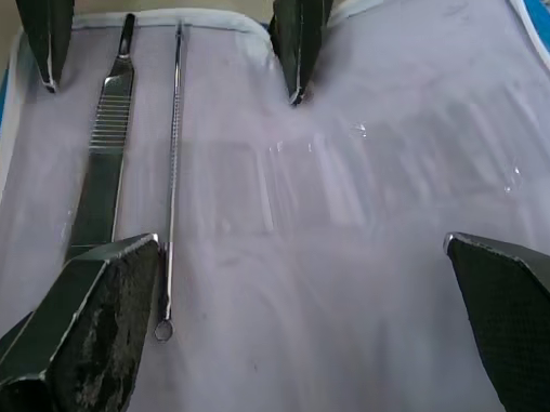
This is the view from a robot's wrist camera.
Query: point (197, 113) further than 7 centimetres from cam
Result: Yes
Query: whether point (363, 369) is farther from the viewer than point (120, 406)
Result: Yes
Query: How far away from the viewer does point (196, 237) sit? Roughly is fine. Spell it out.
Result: Eleven centimetres
